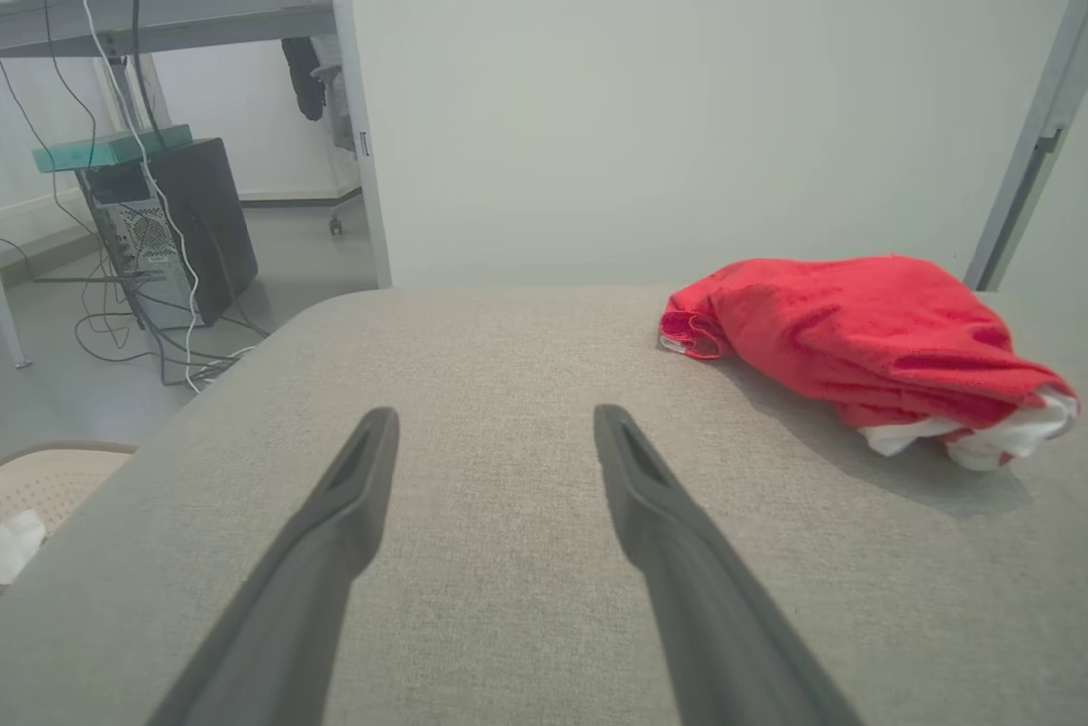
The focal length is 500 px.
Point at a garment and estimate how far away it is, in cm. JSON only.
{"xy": [866, 338], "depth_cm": 24.6}
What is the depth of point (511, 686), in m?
0.200
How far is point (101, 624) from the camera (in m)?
0.231
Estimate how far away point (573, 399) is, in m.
0.337
